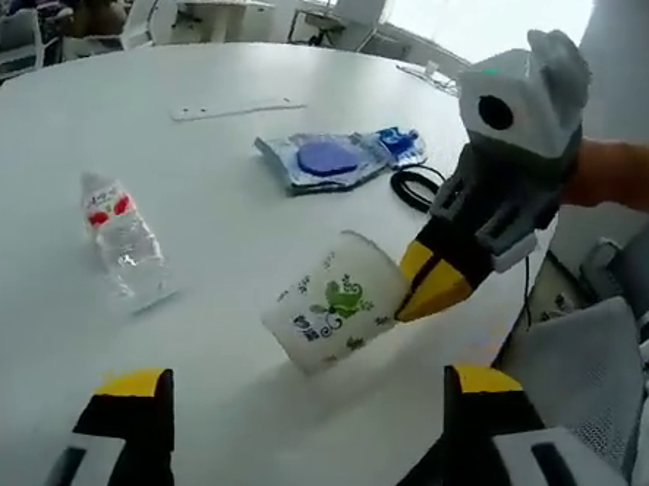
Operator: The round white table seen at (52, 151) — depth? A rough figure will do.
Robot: Its depth is about 321 millimeters.
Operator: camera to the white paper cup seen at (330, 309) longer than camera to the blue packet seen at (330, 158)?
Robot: nope
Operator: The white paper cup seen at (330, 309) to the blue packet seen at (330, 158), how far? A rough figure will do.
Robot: Roughly 341 millimeters in a straight line.
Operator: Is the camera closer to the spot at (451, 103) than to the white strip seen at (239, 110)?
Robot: nope
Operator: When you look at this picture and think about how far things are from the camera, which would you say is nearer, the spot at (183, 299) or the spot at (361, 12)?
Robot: The spot at (183, 299).
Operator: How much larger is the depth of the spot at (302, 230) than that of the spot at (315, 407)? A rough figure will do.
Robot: That's about 136 millimeters.
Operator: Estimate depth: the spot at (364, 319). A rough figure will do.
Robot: The camera is 174 millimeters from the spot at (364, 319).
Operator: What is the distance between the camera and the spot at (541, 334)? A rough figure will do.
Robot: 298 millimeters or so.
